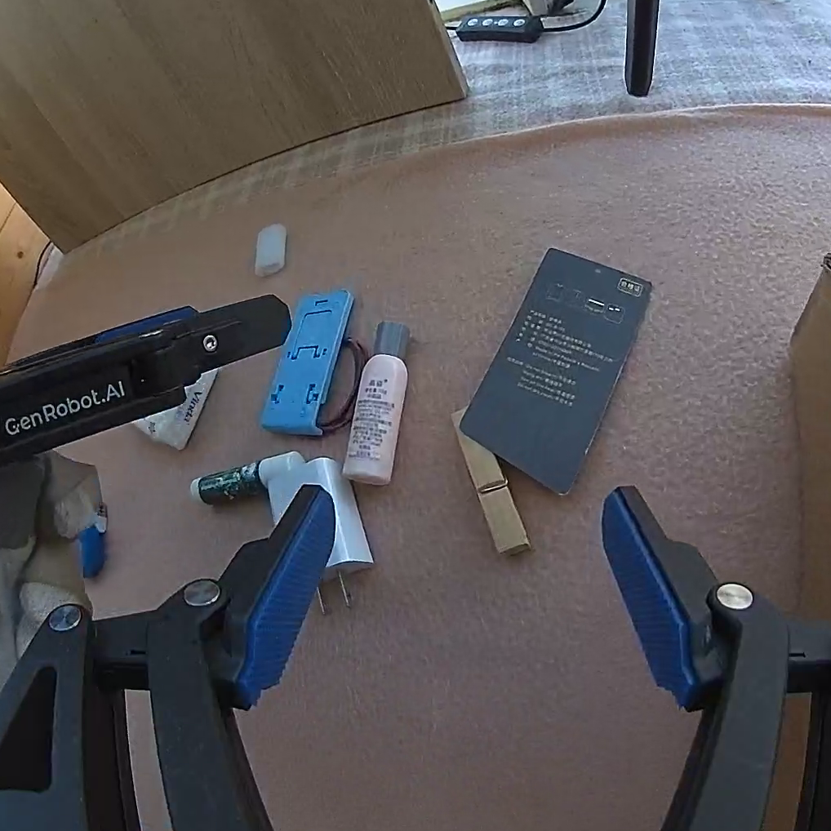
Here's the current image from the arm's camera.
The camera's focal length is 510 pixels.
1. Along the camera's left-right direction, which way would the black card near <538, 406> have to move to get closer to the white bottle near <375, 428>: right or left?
left
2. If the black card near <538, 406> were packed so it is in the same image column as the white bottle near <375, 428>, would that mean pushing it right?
no
